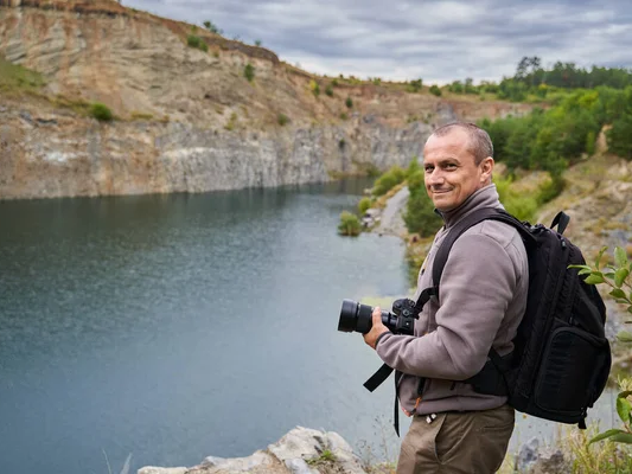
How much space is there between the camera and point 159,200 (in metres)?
44.3

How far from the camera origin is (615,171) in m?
25.1

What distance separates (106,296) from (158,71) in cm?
3909

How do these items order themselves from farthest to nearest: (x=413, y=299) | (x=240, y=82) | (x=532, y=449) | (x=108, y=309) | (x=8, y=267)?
(x=240, y=82) > (x=8, y=267) > (x=108, y=309) > (x=532, y=449) > (x=413, y=299)

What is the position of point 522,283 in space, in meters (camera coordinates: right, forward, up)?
(0.83, 2.35, -0.19)

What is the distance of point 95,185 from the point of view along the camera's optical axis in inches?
1757

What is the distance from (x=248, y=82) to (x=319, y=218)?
92.7 ft

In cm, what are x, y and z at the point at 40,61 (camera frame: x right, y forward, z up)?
(-2162, 4657, 1385)

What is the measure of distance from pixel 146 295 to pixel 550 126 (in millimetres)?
25659

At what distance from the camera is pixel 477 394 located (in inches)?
97.0

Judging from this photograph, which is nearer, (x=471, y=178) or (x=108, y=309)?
(x=471, y=178)

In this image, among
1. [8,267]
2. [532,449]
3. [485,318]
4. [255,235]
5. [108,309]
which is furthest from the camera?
[255,235]

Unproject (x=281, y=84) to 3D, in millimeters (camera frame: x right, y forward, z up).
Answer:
(-3895, 66660, 17305)

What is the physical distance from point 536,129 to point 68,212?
29016 millimetres

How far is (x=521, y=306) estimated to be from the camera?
2.41 meters

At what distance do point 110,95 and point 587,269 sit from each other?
51581 millimetres

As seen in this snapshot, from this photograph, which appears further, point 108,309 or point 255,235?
point 255,235

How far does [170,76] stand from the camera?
5380cm

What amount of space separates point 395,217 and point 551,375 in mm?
34527

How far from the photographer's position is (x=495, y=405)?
248cm

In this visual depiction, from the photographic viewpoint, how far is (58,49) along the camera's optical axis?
156 ft

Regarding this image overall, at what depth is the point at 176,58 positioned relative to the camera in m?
54.7
